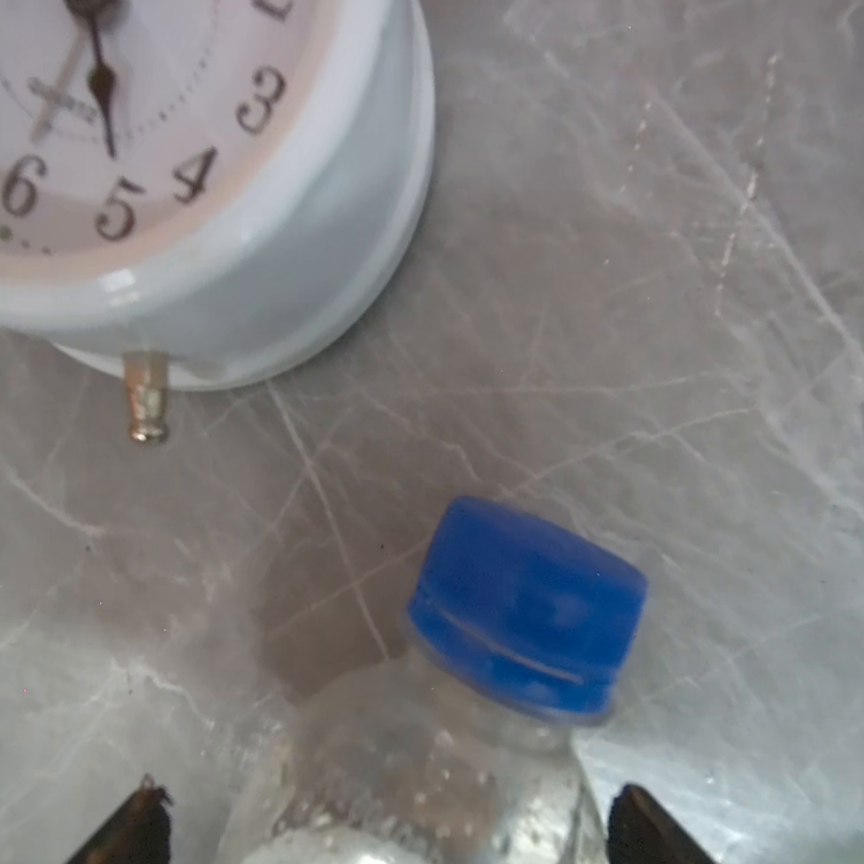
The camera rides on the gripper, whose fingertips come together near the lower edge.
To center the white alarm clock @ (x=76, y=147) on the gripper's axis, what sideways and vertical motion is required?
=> Move 1.6 inches left and 3.5 inches up.
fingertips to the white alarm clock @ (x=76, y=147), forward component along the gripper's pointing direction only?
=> 1.0 inches or so.
